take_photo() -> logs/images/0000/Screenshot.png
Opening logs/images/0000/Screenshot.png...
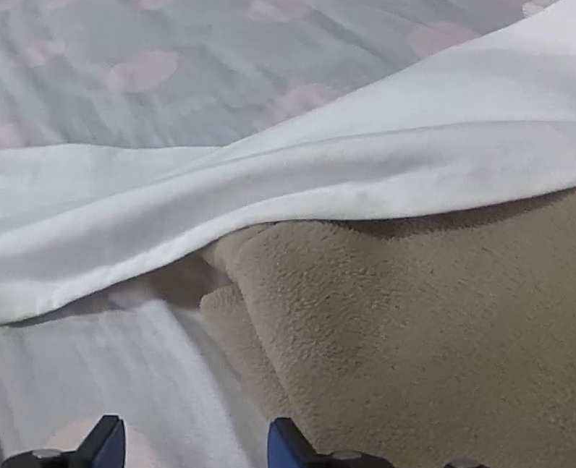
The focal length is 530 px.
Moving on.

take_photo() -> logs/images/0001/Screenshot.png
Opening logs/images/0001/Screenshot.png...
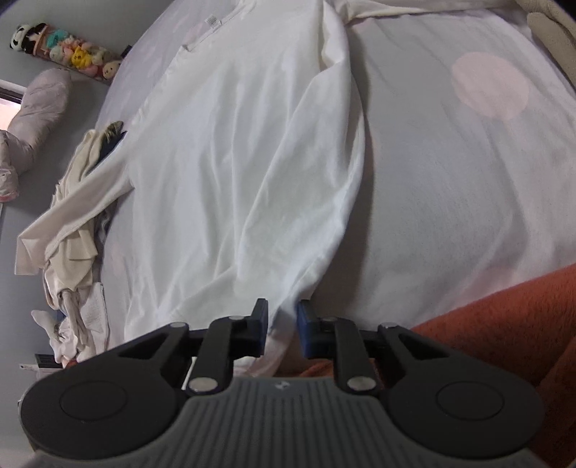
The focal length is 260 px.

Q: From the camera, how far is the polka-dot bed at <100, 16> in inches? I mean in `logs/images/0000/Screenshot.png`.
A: 22.8 inches
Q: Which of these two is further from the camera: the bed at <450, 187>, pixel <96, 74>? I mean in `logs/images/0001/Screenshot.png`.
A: pixel <96, 74>
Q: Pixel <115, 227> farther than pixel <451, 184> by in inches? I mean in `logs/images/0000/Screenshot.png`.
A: 2.3 inches
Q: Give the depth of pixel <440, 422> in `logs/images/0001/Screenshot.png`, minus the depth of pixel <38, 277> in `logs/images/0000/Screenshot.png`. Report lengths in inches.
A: -9.1 inches
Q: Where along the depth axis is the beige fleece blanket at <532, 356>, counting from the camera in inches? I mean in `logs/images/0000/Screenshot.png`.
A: 5.7 inches
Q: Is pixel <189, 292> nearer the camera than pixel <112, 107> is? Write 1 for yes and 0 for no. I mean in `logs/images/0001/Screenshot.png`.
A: 1
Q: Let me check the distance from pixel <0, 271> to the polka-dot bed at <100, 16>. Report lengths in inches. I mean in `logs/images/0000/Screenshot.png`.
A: 16.4 inches
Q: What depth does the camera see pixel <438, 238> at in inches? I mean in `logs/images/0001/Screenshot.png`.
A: 6.0 inches
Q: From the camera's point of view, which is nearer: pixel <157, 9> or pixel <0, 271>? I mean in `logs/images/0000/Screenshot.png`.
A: pixel <0, 271>
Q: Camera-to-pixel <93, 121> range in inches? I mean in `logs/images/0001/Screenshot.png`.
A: 58.4 inches
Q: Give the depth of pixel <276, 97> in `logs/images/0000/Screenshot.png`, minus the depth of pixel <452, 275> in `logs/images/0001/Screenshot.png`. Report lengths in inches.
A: 9.7 inches
